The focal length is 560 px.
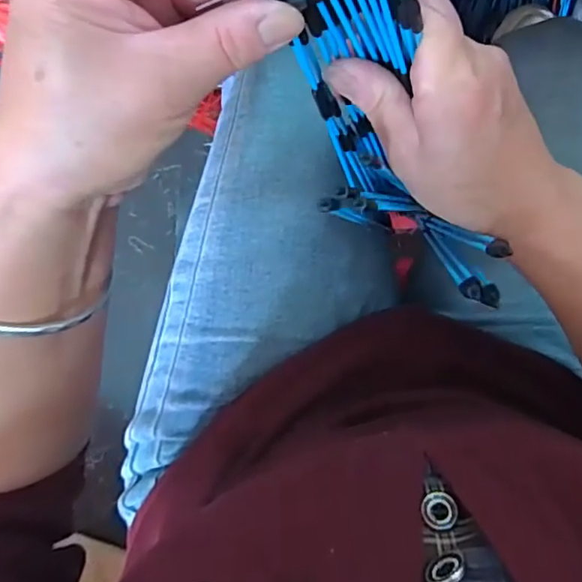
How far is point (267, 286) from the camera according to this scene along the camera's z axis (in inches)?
14.72

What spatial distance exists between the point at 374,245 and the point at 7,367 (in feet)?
0.781

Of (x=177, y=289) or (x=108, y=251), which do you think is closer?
(x=108, y=251)

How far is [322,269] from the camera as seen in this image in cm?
37.9

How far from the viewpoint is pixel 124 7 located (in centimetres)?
16.5

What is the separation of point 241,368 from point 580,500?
22.7cm

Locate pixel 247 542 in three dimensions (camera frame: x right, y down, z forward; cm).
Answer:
(-1.1, 7.4, 20.2)

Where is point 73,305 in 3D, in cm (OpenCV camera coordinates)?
(-8.1, 0.1, 23.6)

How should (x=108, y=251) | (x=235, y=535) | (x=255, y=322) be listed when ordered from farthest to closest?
(x=255, y=322) → (x=108, y=251) → (x=235, y=535)

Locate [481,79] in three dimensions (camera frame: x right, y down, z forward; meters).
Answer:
(0.069, -0.078, 0.187)

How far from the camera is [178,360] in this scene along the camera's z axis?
40.0cm

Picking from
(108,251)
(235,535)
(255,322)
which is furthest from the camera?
(255,322)

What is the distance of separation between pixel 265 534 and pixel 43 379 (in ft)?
0.340

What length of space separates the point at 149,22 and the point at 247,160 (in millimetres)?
202

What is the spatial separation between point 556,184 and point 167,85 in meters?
0.162

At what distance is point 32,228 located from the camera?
19.8 centimetres

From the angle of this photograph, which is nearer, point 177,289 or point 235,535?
point 235,535

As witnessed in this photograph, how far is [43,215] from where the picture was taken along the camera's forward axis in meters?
0.195

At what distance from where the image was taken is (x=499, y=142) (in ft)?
0.645

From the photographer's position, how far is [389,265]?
16.21 inches

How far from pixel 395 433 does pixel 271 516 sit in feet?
0.203

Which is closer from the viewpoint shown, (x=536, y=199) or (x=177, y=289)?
(x=536, y=199)

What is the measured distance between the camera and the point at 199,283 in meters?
0.389
